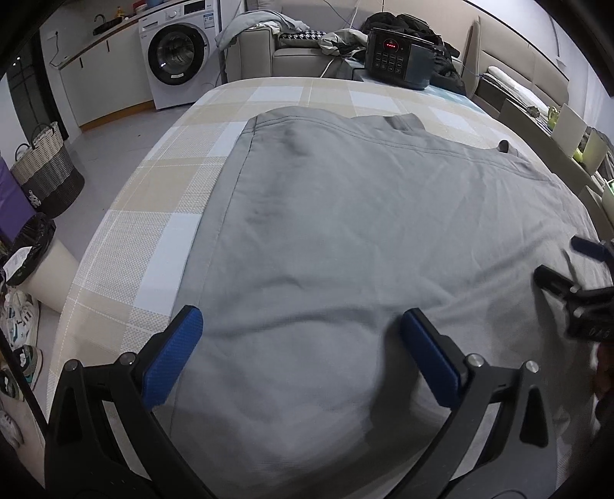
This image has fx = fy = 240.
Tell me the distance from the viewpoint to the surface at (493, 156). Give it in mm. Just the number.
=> 229
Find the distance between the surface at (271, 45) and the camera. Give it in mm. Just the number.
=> 1098
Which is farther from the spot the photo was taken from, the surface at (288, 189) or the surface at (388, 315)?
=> surface at (288, 189)
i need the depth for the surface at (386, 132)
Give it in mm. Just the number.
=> 232
